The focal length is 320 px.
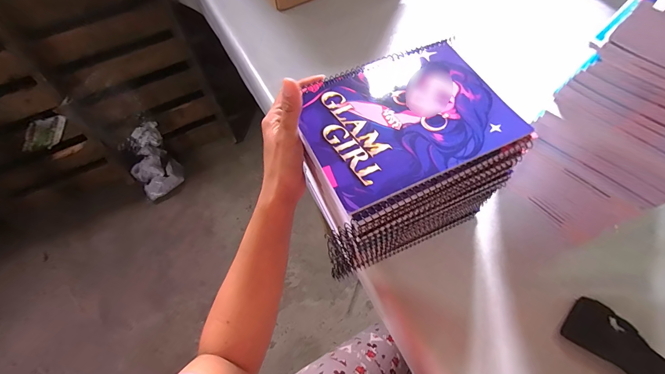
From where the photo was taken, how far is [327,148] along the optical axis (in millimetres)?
293

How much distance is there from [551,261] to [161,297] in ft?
4.197

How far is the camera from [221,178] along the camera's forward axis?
4.556 feet

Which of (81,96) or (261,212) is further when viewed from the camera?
(81,96)

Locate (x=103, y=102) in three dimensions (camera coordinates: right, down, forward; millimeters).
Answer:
(-861, -317, 1186)

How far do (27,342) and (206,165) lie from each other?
85.6cm

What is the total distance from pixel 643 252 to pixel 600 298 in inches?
4.03

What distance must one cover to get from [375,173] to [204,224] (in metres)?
1.208

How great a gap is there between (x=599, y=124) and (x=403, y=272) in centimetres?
26.6

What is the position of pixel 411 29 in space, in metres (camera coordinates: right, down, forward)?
(0.171, -0.340, 0.683)

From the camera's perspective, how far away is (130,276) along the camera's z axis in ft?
4.003

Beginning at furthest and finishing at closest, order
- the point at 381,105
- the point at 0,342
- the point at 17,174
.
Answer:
the point at 17,174 > the point at 0,342 > the point at 381,105

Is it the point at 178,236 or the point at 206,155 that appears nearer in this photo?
the point at 178,236

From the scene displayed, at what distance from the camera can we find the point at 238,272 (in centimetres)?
33.7

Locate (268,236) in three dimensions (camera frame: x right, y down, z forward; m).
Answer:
(-0.068, 0.052, 0.334)

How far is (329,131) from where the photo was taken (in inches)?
11.85

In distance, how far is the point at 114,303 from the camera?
1.167m

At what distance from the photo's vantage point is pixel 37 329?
1.091 metres

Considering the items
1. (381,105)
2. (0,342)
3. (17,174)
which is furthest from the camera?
(17,174)

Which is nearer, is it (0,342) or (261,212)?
(261,212)

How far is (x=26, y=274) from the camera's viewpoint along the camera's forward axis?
1.134 metres

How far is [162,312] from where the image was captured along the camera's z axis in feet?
3.955

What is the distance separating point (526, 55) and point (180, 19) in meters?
1.083
